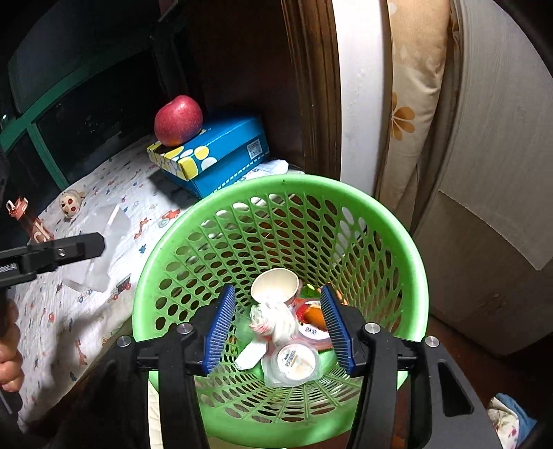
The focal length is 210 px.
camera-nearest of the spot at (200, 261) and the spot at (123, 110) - The spot at (200, 261).
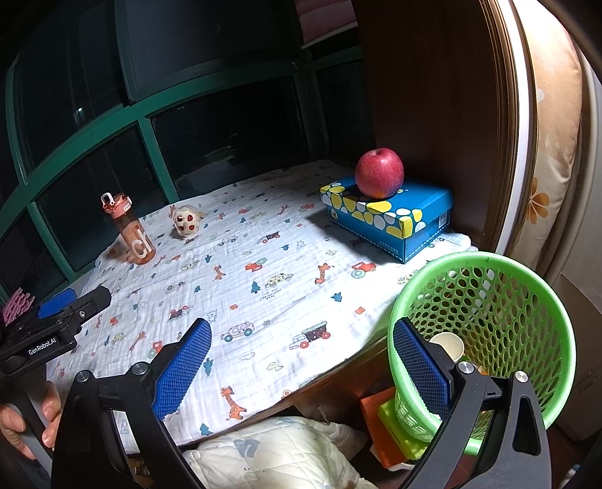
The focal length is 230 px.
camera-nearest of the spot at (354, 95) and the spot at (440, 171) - The spot at (440, 171).
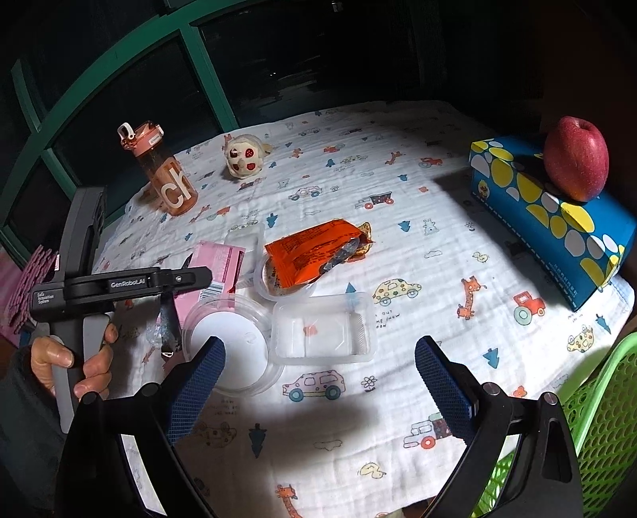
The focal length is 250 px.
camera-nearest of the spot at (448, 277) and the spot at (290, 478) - The spot at (290, 478).
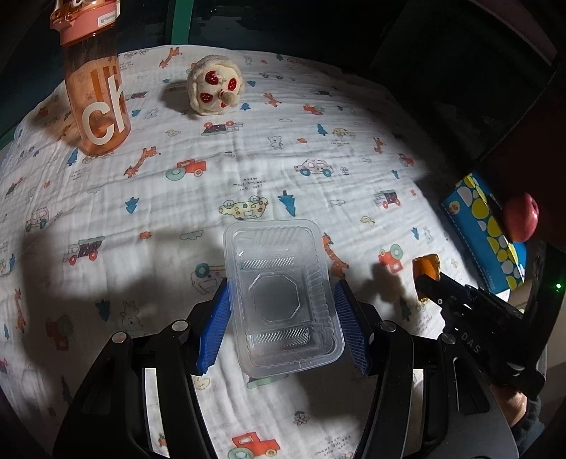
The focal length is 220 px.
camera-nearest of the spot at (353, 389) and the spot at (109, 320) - The spot at (109, 320).
